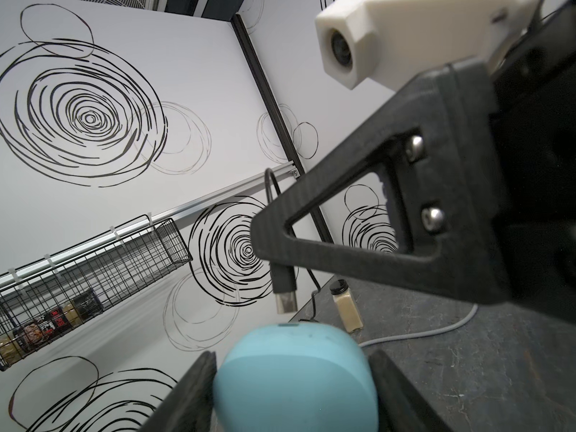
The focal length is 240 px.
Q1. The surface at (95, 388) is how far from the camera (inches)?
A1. about 19.5 in

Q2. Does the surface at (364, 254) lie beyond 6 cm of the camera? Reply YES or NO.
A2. YES

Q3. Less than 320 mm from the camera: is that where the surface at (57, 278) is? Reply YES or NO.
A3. NO

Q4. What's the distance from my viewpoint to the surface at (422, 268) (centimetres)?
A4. about 7.0 cm

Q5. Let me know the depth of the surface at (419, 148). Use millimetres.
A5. about 70 mm

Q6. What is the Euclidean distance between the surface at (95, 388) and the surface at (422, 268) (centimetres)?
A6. about 68.2 cm

